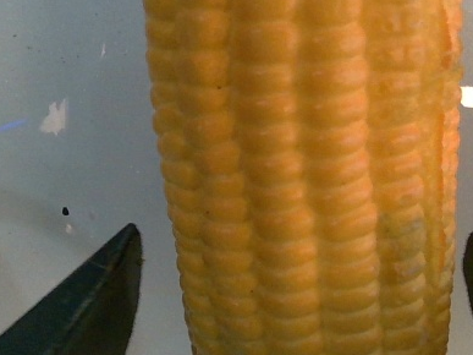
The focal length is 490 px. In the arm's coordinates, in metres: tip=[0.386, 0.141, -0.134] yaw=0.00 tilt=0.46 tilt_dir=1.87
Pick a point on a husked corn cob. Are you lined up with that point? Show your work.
Husked corn cob: at (306, 142)
Where the gripper would land: (301, 244)
Gap right in the picture ≈ 0.002 m
Gap up in the picture ≈ 0.025 m
Picture right, in the arm's axes = (cos(yaw), sin(yaw)) = (cos(0.00), sin(0.00)) = (1.000, 0.000)
Picture up, in the arm's axes = (-sin(yaw), cos(yaw)) = (0.000, 1.000)
Move = gap right × picture right + gap up × picture up = 0.002 × (1.000, 0.000) + 0.025 × (0.000, 1.000) = (0.002, 0.025) m
Target = tip + move = (0.386, 0.141) + (0.002, 0.025) = (0.388, 0.166) m
Length of the move = √(0.002² + 0.025²) = 0.025 m
Lined up (within 0.02 m)? 0.025 ≥ 0.02, so no
